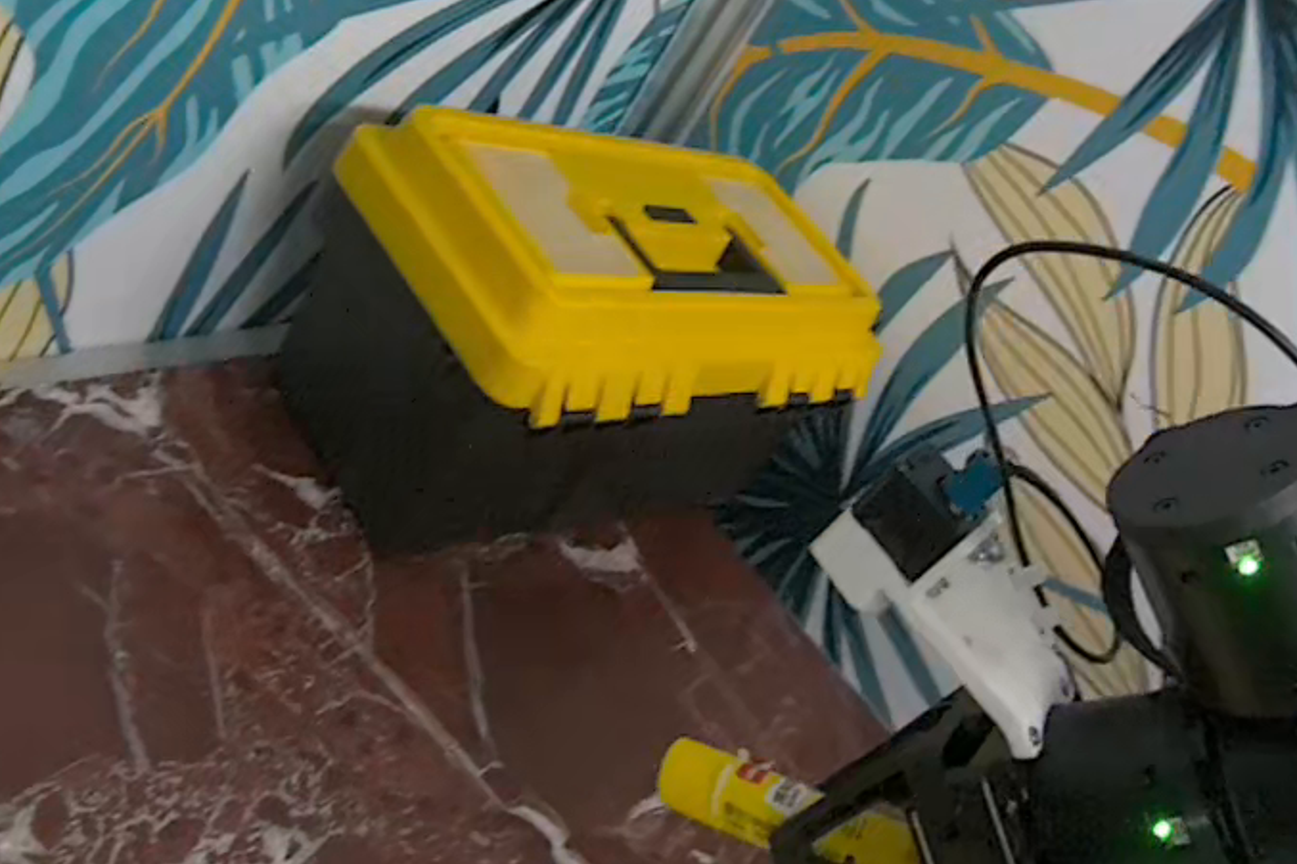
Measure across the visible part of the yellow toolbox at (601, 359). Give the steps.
True size ≈ 33.2 cm
Opposite edges: (300, 310), (837, 399)
Size in the image = √((837 − 300)² + (399 − 310)²) = 544 px
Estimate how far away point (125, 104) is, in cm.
61.4
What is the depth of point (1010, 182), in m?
0.820
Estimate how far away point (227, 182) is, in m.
0.698
